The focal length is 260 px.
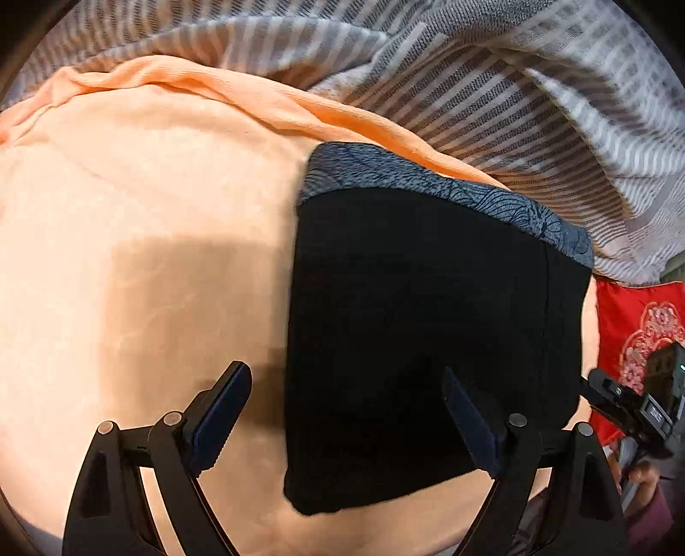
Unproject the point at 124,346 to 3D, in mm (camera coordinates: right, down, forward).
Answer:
(-124, 32, 110)

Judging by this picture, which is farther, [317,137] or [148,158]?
[317,137]

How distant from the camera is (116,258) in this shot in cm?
10.7

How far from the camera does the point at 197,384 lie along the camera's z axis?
128 mm

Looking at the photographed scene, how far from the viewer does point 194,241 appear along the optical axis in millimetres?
125

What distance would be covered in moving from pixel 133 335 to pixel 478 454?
0.17 meters

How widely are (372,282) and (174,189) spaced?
0.391ft

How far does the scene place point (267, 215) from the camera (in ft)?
0.47

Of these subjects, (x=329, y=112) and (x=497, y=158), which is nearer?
(x=329, y=112)

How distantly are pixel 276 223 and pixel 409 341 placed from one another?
0.10m

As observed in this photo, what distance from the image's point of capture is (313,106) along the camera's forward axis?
0.475 ft

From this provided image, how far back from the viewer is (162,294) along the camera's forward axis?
0.12 metres

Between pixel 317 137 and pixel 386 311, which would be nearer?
pixel 386 311

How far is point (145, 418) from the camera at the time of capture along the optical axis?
11.1 centimetres

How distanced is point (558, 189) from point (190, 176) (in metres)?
0.33

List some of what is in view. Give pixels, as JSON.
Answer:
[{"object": "peach bedsheet", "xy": [141, 240]}, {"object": "pants", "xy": [428, 325]}]

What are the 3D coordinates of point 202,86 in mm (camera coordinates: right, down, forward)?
(-90, -131, 112)

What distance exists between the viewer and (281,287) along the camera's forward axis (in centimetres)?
14.8
